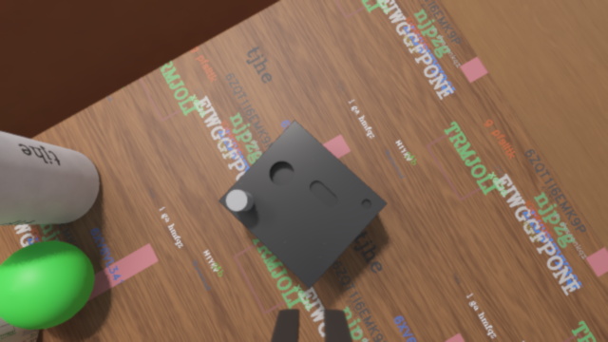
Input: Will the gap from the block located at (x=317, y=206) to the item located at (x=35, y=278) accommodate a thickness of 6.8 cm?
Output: Yes
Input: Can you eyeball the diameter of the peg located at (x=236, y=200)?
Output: ~1.4 cm
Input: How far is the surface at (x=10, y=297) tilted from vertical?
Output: ~83°
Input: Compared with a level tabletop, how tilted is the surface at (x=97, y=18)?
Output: ~90°
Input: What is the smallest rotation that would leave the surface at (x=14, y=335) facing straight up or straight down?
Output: ~90°
